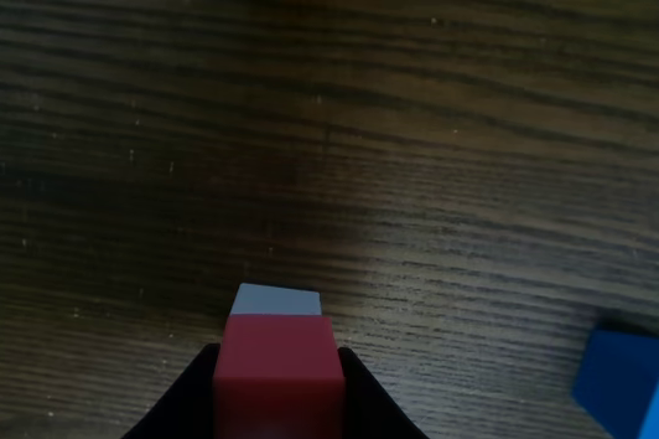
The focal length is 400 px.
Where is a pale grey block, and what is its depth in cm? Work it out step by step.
Position in the image: (276, 299)
Opposite edges: (234, 299), (320, 299)
Apparent span = 320 - 234 = 86 px
True span ≈ 2.7 cm
Distance = focal length × true span / apparent span = 400 × 2.7 / 86 = 12.6 cm
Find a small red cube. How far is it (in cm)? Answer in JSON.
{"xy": [275, 387], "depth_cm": 7.5}
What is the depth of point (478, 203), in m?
0.12
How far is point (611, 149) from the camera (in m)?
0.12
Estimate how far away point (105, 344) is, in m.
0.14
